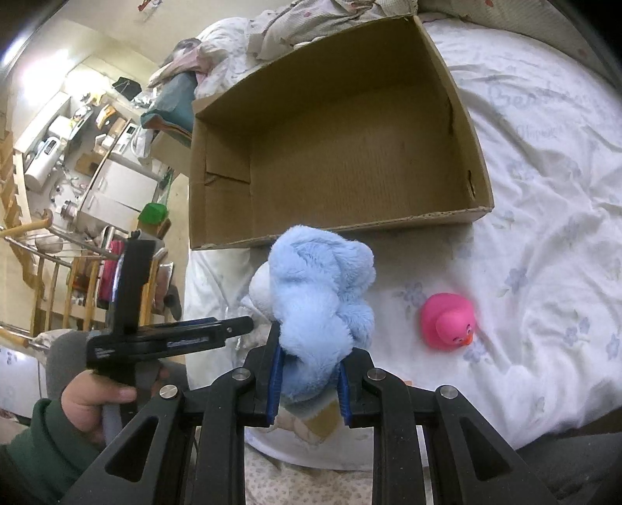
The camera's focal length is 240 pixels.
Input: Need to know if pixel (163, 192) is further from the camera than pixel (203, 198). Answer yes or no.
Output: Yes.
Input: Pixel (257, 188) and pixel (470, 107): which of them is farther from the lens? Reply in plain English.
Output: Comparing pixel (257, 188) with pixel (470, 107), the object at greater depth is pixel (257, 188).
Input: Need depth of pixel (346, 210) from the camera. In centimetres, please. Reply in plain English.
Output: From the viewpoint of this photo, pixel (346, 210) is 24.9cm away.
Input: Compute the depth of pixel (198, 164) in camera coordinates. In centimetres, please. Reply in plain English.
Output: The distance from the camera to pixel (198, 164) is 25.1cm.
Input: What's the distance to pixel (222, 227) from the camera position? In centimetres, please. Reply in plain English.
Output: The camera depth at pixel (222, 227) is 28.3cm.
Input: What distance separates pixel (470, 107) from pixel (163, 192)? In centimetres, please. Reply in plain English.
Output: The direct distance between pixel (470, 107) and pixel (163, 192) works out to 274.3cm.
